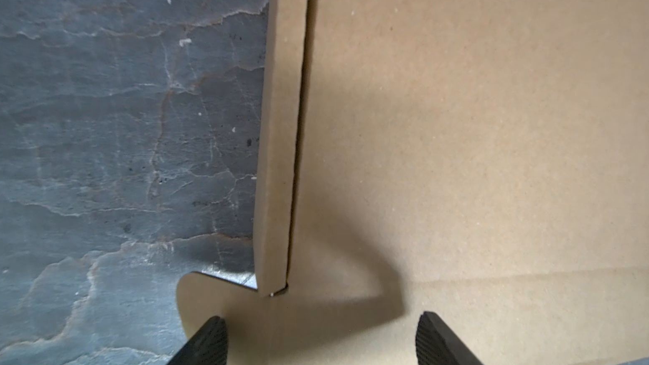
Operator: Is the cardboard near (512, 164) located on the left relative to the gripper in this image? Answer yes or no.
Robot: No
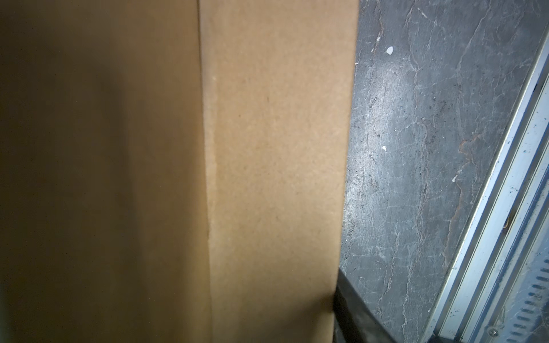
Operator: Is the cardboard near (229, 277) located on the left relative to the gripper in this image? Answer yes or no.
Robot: Yes
